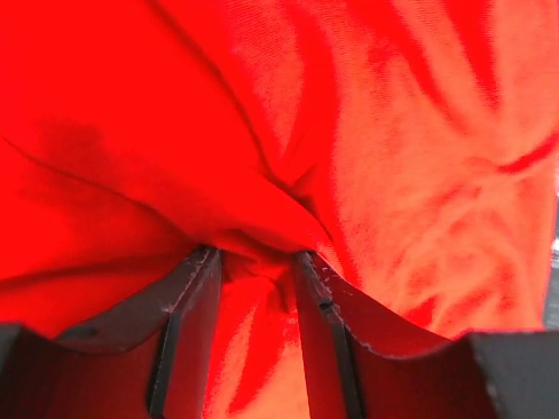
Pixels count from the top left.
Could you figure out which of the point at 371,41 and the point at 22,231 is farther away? The farther one is the point at 371,41.
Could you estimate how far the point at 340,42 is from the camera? 13.4 centimetres from the camera.
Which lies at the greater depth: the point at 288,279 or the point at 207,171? the point at 288,279
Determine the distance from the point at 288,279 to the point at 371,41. Approximately 8.0 centimetres.
